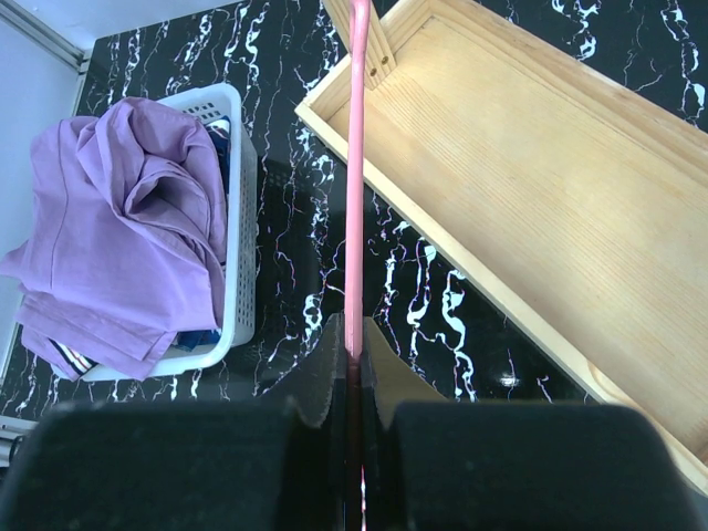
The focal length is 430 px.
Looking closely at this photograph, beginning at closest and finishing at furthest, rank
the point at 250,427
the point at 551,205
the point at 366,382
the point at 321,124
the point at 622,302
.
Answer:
1. the point at 250,427
2. the point at 366,382
3. the point at 622,302
4. the point at 551,205
5. the point at 321,124

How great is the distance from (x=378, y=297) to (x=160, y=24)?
0.672m

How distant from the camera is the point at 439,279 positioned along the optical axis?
0.487 meters

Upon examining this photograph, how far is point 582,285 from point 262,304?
0.370 meters

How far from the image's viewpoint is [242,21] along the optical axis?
27.88 inches

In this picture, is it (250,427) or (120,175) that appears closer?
(250,427)

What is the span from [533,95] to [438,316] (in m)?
0.278

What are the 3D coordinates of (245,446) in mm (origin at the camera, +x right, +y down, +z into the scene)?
(-8, 13, 31)

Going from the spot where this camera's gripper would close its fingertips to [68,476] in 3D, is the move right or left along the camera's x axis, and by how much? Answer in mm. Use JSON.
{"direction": "left", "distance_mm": 19}

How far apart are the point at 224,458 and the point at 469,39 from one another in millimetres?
612

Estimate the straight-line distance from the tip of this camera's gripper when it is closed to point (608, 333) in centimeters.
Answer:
35.7

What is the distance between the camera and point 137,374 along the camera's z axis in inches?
18.14

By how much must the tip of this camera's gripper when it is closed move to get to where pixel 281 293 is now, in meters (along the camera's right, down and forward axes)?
(-0.096, 0.011, 0.404)

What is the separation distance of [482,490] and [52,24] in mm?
1092

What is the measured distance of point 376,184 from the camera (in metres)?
0.486

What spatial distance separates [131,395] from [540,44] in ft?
2.200

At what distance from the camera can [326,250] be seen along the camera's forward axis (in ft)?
1.792

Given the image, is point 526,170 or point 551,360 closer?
point 551,360

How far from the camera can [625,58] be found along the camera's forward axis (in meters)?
0.477

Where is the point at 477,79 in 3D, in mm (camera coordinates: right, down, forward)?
(145, -234, 527)

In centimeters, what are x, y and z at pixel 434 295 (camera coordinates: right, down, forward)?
(8.5, 2.9, 48.5)

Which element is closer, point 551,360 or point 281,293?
point 551,360

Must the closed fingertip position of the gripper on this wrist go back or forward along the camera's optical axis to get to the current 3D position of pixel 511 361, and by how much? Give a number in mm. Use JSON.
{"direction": "forward", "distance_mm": 291}

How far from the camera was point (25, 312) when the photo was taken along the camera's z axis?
0.496m

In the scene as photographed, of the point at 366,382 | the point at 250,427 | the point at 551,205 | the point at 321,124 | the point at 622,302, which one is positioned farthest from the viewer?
the point at 321,124

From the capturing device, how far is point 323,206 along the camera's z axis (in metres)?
0.564

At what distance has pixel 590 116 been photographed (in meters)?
0.467
